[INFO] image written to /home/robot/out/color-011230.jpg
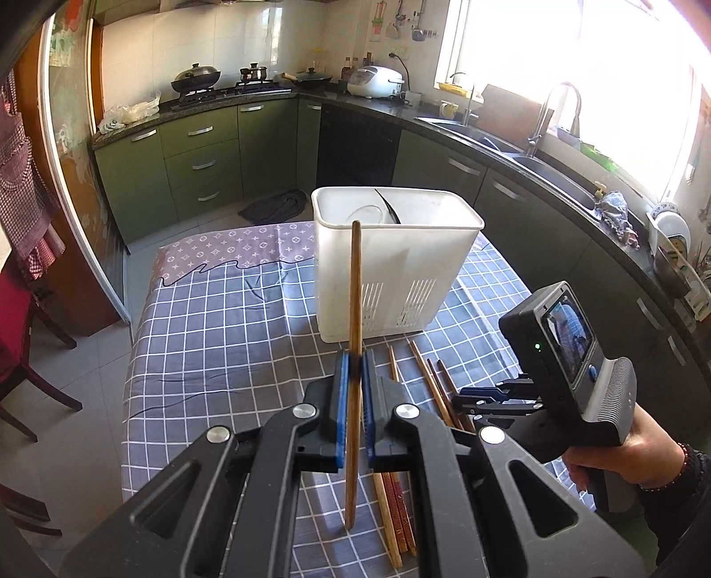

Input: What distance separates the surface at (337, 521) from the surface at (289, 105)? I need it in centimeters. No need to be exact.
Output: 185 cm
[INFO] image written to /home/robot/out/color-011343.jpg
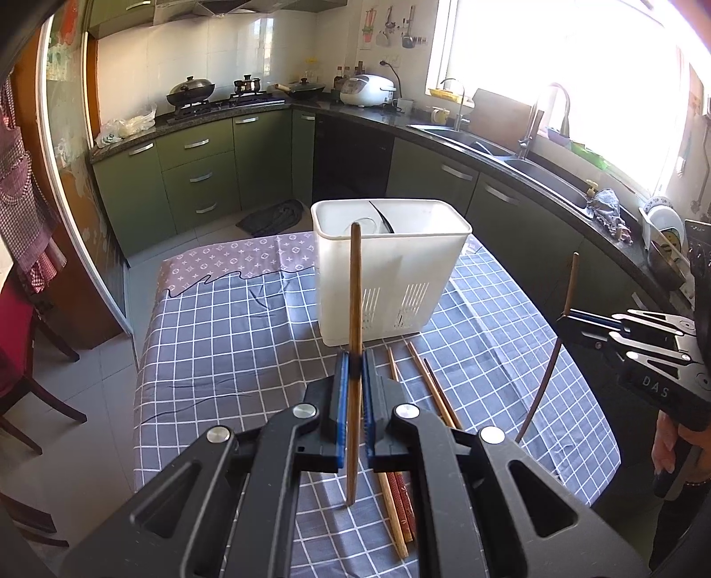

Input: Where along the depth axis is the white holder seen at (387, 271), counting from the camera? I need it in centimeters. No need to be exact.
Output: 24 cm
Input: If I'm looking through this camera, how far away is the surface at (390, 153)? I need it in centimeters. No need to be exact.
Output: 104 cm
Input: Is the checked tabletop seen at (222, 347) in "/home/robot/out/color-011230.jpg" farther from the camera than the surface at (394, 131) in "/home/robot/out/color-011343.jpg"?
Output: No
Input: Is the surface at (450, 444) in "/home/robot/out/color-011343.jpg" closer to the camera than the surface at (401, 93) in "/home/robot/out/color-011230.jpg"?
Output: Yes
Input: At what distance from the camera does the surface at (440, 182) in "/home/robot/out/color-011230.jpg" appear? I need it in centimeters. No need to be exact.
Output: 93 cm
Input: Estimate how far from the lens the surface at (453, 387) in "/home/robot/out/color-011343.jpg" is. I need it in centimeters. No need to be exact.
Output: 29 cm
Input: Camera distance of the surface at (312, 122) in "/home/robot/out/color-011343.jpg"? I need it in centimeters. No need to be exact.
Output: 135 cm
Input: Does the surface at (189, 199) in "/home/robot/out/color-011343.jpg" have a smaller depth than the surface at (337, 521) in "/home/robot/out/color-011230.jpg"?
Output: No
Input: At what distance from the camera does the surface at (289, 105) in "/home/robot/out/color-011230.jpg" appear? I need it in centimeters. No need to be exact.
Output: 138 cm
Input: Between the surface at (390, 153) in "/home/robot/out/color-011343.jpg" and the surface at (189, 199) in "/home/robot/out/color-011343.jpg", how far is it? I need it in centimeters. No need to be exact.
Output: 122 cm
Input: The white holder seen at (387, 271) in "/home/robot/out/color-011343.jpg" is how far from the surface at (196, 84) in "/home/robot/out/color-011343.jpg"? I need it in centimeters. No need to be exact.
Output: 173 cm
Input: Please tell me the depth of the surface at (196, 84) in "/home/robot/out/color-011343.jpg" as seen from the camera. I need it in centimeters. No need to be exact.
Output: 106 cm
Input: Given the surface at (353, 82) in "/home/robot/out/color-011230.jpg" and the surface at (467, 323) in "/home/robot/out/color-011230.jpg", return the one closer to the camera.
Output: The surface at (467, 323) in "/home/robot/out/color-011230.jpg"
